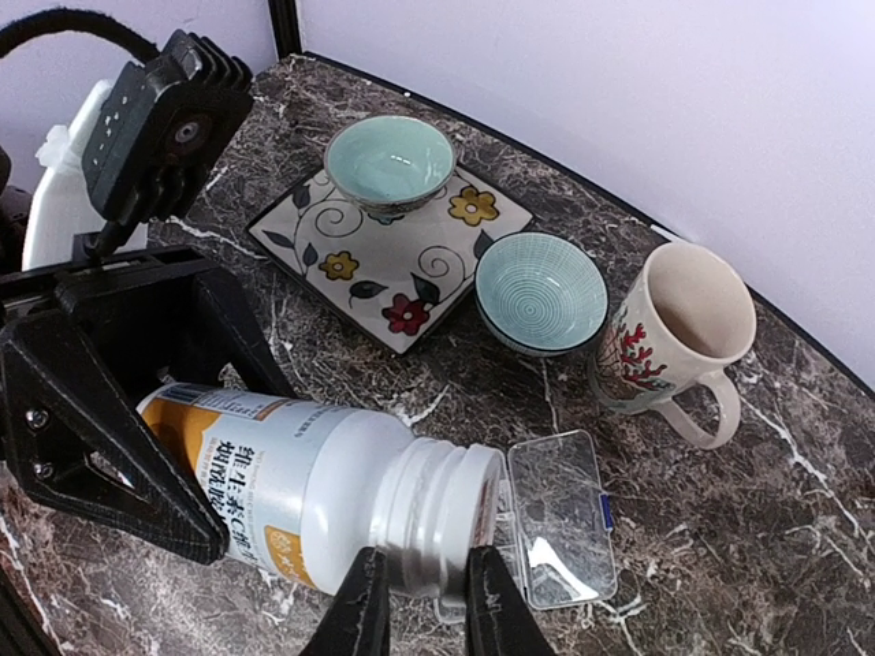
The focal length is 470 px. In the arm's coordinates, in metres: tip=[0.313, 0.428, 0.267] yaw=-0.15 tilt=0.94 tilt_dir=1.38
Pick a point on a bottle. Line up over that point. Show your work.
Bottle: at (315, 492)
Going straight down, the gripper lands at: (411, 562)
Offset right in the picture ≈ -0.024 m
Offset up in the picture ≈ 0.015 m
Picture right, in the arm's axes = (cos(yaw), sin(yaw)) = (cos(-0.15), sin(-0.15)) = (0.989, -0.149)
Picture up, in the arm's axes = (-sin(yaw), cos(yaw)) = (0.149, 0.989)
Move = offset right * picture right + offset up * picture up = -0.024 * (0.989, -0.149) + 0.015 * (0.149, 0.989) = (-0.022, 0.018) m
Goal = tip + move = (0.313, 0.428) + (-0.022, 0.018) = (0.291, 0.446) m
Distance to move = sqrt((-0.022)^2 + 0.018^2) = 0.028 m
Lined up to begin with (within 0.02 m)? 0.028 >= 0.02, so no
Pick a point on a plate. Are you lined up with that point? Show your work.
Plate: at (397, 274)
Going straight down, the gripper lands at: (411, 562)
Offset right in the picture ≈ -0.015 m
Offset up in the picture ≈ 0.244 m
Picture right, in the arm's axes = (cos(yaw), sin(yaw)) = (cos(-0.15), sin(-0.15)) = (0.989, -0.149)
Picture up, in the arm's axes = (-sin(yaw), cos(yaw)) = (0.149, 0.989)
Move = offset right * picture right + offset up * picture up = -0.015 * (0.989, -0.149) + 0.244 * (0.149, 0.989) = (0.022, 0.244) m
Goal = tip + move = (0.313, 0.428) + (0.022, 0.244) = (0.335, 0.672) m
Distance to move = sqrt(0.022^2 + 0.244^2) = 0.245 m
Lined up (within 0.02 m)? 0.245 >= 0.02, so no
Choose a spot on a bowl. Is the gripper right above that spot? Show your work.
Bowl: at (390, 161)
Going straight down, the gripper lands at: (411, 562)
Offset right in the picture ≈ -0.024 m
Offset up in the picture ≈ 0.351 m
Picture right, in the arm's axes = (cos(yaw), sin(yaw)) = (cos(-0.15), sin(-0.15)) = (0.989, -0.149)
Picture up, in the arm's axes = (-sin(yaw), cos(yaw)) = (0.149, 0.989)
Move = offset right * picture right + offset up * picture up = -0.024 * (0.989, -0.149) + 0.351 * (0.149, 0.989) = (0.029, 0.351) m
Goal = tip + move = (0.313, 0.428) + (0.029, 0.351) = (0.342, 0.779) m
Distance to move = sqrt(0.029^2 + 0.351^2) = 0.352 m
Lined up (within 0.02 m)? 0.352 >= 0.02, so no
